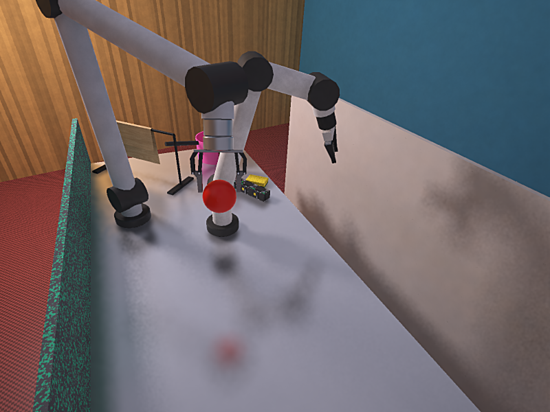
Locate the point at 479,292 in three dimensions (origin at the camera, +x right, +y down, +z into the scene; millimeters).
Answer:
(666, 281, 1036)

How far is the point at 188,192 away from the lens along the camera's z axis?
1.413 m

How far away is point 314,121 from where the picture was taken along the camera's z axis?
172.1 cm

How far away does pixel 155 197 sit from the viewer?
136.9 cm

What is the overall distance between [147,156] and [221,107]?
0.879m

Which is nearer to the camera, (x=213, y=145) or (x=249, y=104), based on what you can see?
(x=213, y=145)

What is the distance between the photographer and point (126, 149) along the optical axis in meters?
1.480

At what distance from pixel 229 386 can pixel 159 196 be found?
887 mm

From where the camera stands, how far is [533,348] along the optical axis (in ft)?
3.007

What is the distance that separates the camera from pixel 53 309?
0.620 meters

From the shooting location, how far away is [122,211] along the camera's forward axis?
1152 millimetres

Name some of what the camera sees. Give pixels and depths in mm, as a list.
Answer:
- sponge (258,180): 1482 mm

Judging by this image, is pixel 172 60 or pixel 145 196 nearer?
pixel 172 60

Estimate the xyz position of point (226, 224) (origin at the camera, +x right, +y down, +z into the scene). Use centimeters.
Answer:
(-17.9, 6.7, 117.3)

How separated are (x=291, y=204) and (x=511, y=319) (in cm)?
83.7

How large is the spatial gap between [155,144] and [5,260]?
5.801 ft

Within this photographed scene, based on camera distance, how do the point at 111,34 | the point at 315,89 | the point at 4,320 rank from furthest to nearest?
the point at 4,320, the point at 315,89, the point at 111,34

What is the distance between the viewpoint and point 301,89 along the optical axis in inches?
36.93
